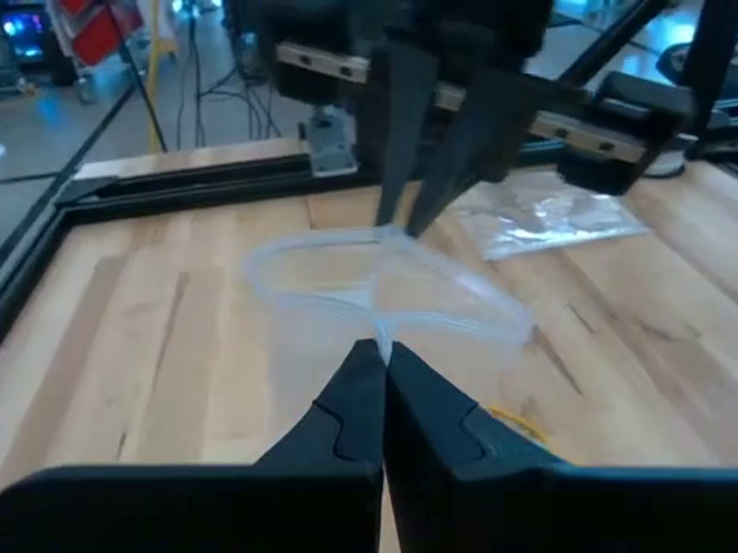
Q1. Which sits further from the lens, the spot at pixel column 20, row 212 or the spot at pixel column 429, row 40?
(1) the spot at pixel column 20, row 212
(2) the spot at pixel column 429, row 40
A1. 1

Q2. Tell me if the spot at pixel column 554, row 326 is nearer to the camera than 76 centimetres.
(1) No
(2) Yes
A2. 2

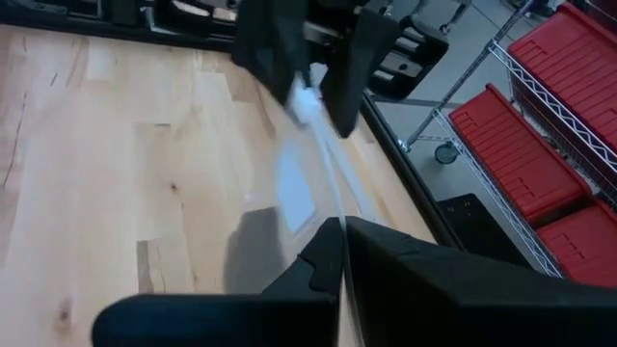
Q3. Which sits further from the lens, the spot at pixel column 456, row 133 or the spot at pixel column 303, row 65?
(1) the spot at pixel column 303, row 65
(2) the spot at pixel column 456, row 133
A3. 2

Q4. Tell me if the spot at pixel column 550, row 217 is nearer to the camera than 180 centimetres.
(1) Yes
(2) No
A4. 1

